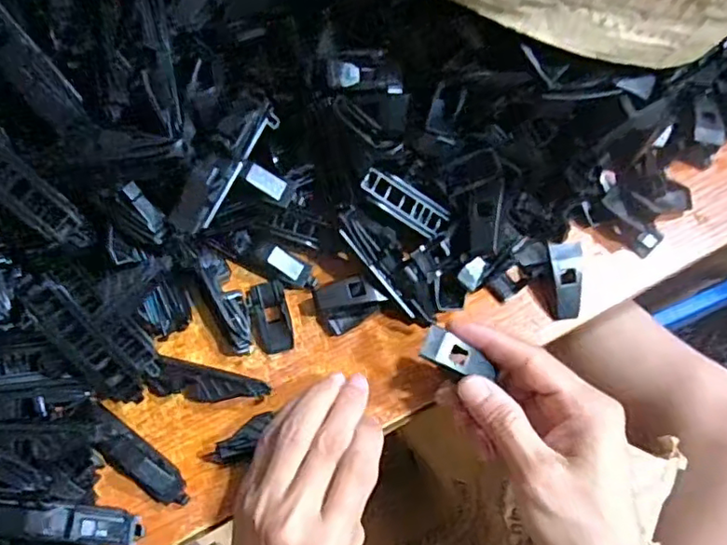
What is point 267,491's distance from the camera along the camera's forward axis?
0.260 m

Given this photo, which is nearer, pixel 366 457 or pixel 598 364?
pixel 366 457

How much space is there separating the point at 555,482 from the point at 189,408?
0.186 meters

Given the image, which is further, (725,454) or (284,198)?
(725,454)

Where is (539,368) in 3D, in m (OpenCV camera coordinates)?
(0.079, 0.046, 0.282)

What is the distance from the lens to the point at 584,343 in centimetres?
49.8

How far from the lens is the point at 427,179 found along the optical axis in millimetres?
340

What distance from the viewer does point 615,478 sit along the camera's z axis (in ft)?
0.860

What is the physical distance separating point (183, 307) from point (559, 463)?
0.203 metres

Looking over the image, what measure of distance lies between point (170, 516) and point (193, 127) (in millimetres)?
202

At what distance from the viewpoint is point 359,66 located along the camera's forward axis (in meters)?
0.319

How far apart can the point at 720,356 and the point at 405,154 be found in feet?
2.589

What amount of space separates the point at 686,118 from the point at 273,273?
0.838ft

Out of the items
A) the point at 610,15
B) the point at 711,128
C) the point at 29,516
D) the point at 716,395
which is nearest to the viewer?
the point at 29,516

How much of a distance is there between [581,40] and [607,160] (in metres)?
0.075

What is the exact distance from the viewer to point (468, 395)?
284mm

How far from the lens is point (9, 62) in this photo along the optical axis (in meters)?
0.247

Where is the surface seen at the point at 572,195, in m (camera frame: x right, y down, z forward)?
(0.110, -0.039, 0.344)

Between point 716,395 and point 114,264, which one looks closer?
point 114,264

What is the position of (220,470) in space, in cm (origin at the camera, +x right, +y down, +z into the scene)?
(-7.8, 10.7, 29.6)

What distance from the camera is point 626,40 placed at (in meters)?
0.301

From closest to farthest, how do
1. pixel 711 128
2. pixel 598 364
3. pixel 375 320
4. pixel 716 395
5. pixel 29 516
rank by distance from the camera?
1. pixel 29 516
2. pixel 375 320
3. pixel 711 128
4. pixel 716 395
5. pixel 598 364

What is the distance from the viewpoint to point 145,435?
0.299 metres
